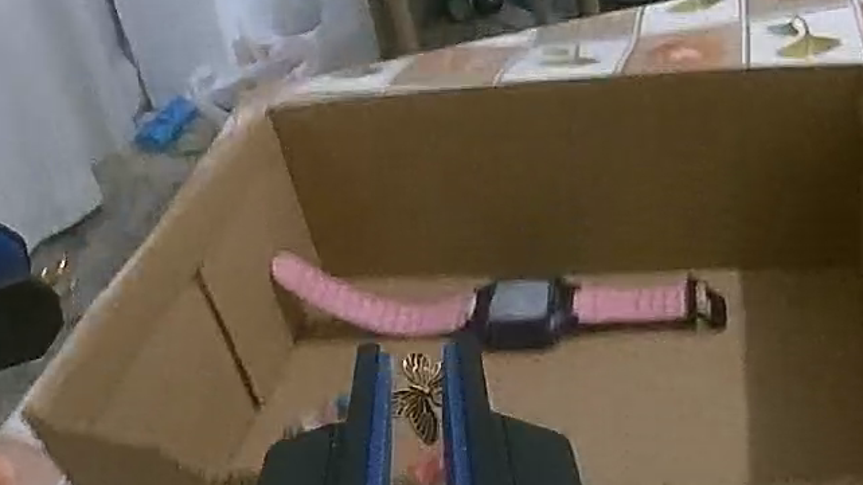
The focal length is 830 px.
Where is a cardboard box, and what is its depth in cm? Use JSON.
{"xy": [839, 427], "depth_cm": 30.3}
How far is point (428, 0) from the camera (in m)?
2.14
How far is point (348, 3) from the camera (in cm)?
192.4
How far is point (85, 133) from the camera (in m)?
1.81
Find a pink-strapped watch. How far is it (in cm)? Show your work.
Pixel: (511, 312)
Edge pixels: (294, 295), (726, 322)
Apparent span = sqrt((726 - 294)^2 + (322 - 295)^2) = 433 px
Physical span ≈ 22.3 cm
Distance = focal length * physical span / apparent span = 830 * 22.3 / 433 = 42.7 cm
